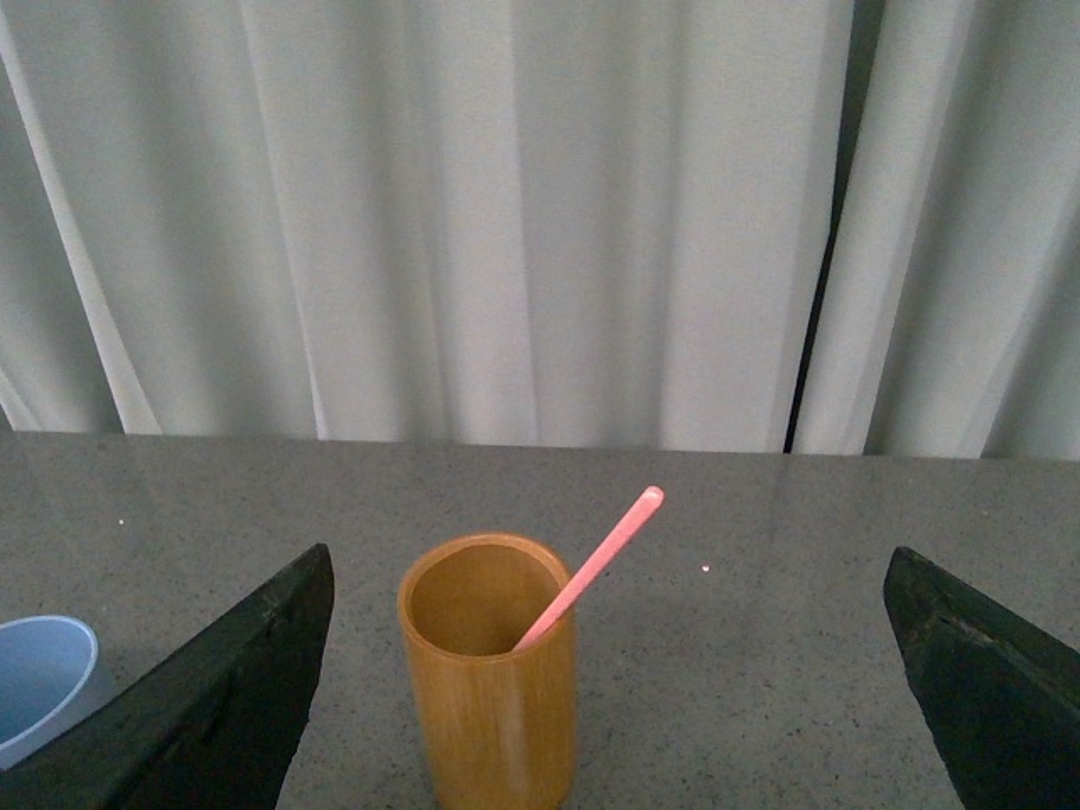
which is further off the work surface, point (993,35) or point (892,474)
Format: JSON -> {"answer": "point (993,35)"}
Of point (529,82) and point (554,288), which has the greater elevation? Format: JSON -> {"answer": "point (529,82)"}
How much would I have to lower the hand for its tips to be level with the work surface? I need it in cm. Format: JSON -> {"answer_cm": 28.2}
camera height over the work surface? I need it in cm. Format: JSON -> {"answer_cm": 35.1}
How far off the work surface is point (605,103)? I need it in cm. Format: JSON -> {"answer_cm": 30.5}
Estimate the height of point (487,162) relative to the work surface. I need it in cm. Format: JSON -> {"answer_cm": 26.5}
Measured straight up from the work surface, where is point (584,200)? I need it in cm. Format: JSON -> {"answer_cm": 23.4}
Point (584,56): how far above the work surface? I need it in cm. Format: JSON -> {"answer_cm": 33.6}
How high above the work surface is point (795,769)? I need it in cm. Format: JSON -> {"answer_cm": 0.0}
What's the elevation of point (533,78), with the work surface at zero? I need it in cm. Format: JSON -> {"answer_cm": 32.4}
